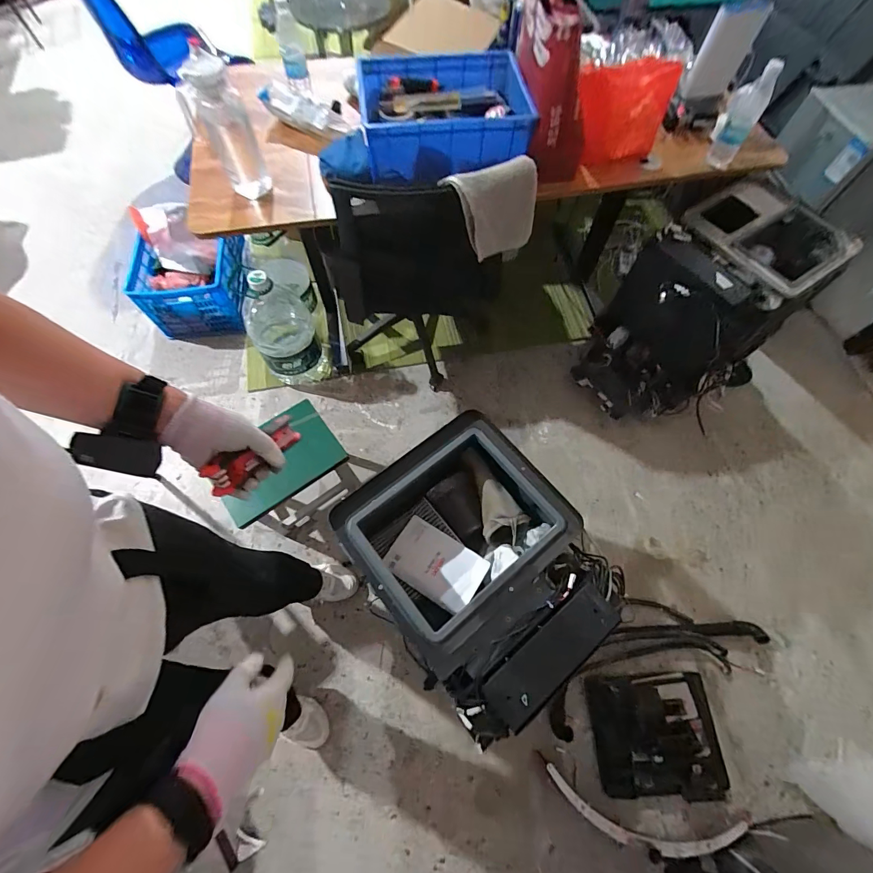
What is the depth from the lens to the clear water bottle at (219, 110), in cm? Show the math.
Opposite edges: (189, 41), (258, 200)
Physical span across the view ≈ 38.4 cm
Apparent span = √((258 − 189)² + (200 − 41)²) = 173 px
Focal length ≈ 400 px
Depth = focal length × physical span / apparent span = 400 × 38.4 / 173 = 88.8 cm
